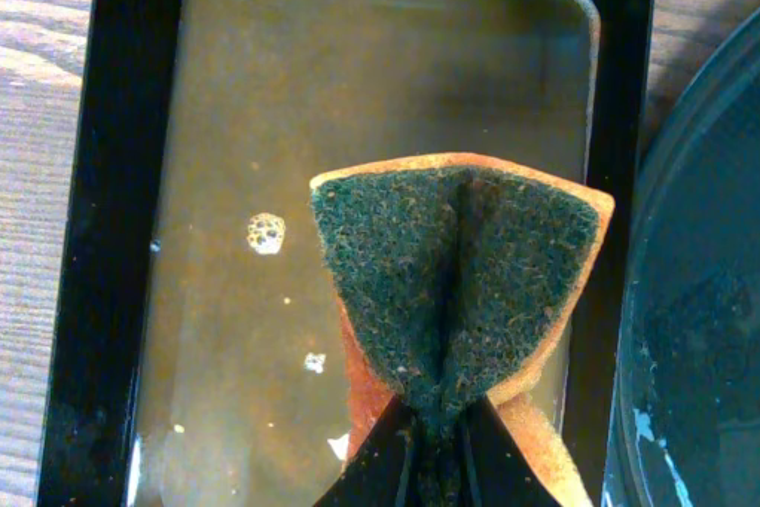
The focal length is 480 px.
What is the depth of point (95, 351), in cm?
18.4
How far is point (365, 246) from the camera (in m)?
0.082
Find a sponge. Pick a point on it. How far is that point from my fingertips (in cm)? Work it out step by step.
Where the fingertips would meet: pixel (433, 410), depth ≈ 9.5 cm
Sponge: pixel (461, 234), depth ≈ 8.6 cm
Ahead = object depth - fingertip depth = 8.6 - 9.5 = -0.9 cm
Right of the fingertips ≈ 0.5 cm
Down from the fingertips ≈ -3.5 cm
Distance = √(ahead² + right² + down²) = √((-0.9)² + 0.5² + (-3.5)²) = 3.6 cm
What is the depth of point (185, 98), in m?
0.201
